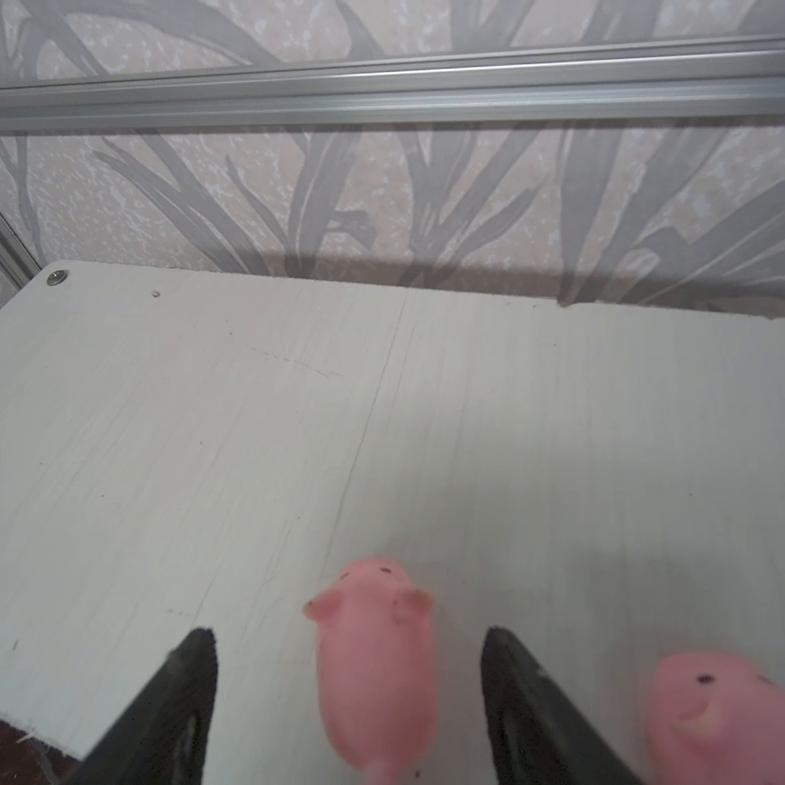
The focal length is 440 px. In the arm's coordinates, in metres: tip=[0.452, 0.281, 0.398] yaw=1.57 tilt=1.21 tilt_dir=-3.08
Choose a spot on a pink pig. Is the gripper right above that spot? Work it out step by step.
Pink pig: at (373, 672)
Where the gripper would land: (348, 666)
Gap right in the picture ≈ 0.006 m
Gap up in the picture ≈ -0.001 m
Picture right, in the arm's axes = (cos(yaw), sin(yaw)) = (cos(1.57), sin(1.57)) = (0.001, 1.000)
Picture up, in the arm's axes = (-sin(yaw), cos(yaw)) = (-1.000, 0.001)
Move = gap right × picture right + gap up × picture up = 0.006 × (0.001, 1.000) + (-0.001) × (-1.000, 0.001) = (0.001, 0.006) m
Target = tip + move = (0.452, 0.281) + (0.001, 0.006) = (0.453, 0.287) m
Length of the move = √(0.001² + 0.006²) = 0.006 m
Lined up (within 0.02 m)? 0.006 < 0.02, so yes
